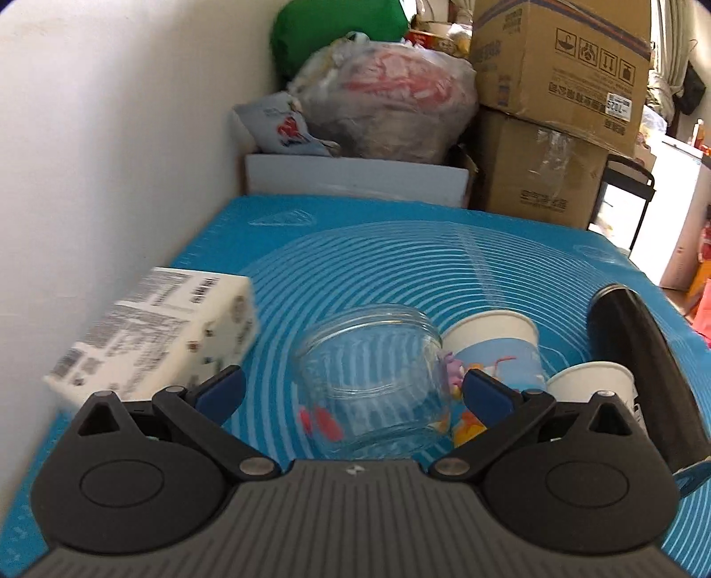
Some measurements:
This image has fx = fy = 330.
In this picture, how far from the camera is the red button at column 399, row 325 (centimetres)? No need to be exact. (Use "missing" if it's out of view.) missing
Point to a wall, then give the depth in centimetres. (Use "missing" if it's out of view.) column 111, row 134, 20 centimeters
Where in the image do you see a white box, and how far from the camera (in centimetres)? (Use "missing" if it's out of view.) column 356, row 178, 50 centimeters
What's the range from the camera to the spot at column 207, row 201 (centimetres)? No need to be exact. ~42 centimeters.
